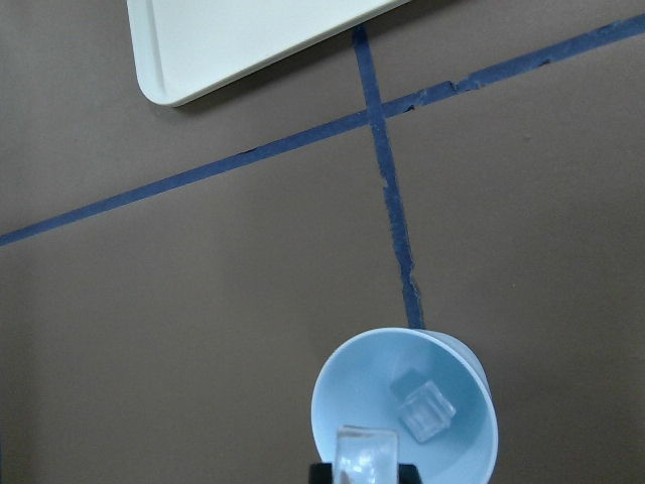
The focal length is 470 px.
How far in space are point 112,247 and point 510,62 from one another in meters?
0.31

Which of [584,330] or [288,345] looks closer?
[584,330]

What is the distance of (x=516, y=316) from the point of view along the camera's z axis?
0.816ft

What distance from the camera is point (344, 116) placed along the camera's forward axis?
0.978 feet

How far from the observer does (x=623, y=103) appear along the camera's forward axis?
0.772 feet

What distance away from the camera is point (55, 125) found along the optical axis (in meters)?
0.41

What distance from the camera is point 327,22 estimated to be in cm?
30.6

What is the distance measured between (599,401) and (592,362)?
19mm

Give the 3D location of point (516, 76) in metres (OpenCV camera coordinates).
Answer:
(0.107, -0.091, 0.257)

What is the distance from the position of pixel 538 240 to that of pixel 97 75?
368mm

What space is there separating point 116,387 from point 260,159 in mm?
210

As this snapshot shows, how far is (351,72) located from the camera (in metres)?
0.30

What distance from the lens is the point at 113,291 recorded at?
0.37 meters

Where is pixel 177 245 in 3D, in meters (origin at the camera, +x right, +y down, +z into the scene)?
(-0.108, 0.004, 0.346)

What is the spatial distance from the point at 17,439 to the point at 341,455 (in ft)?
1.29

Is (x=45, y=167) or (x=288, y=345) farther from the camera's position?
(x=45, y=167)

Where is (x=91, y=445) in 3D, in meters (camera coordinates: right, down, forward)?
(-0.184, 0.162, 0.367)

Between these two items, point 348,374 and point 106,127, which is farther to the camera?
point 106,127

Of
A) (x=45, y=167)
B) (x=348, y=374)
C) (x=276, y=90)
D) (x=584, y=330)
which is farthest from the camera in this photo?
(x=45, y=167)

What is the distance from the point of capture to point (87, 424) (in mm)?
371

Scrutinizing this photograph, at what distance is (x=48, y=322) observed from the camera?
397 mm

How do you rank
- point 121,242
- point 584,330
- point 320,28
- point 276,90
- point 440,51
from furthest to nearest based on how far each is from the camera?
point 121,242, point 276,90, point 320,28, point 440,51, point 584,330

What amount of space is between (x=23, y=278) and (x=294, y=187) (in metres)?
0.28
